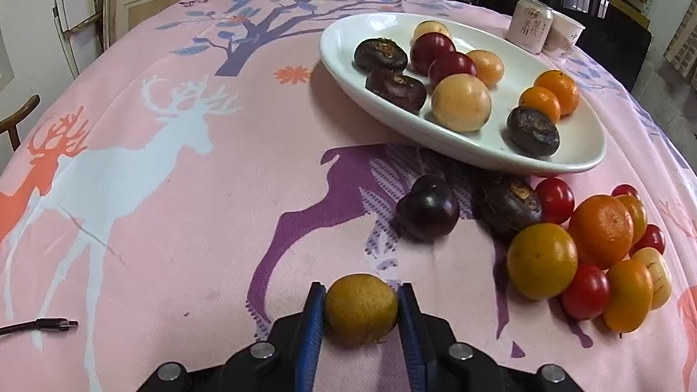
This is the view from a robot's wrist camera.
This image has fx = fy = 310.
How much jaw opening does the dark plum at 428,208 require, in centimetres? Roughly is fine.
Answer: about 3 cm
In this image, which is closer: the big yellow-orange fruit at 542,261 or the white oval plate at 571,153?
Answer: the big yellow-orange fruit
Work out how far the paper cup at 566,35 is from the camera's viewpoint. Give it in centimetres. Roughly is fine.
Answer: about 36 cm
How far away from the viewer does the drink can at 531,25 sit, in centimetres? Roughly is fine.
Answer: about 36 cm
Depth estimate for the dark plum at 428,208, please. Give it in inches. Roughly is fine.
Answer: about 6 in
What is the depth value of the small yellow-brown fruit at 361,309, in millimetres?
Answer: about 105 mm
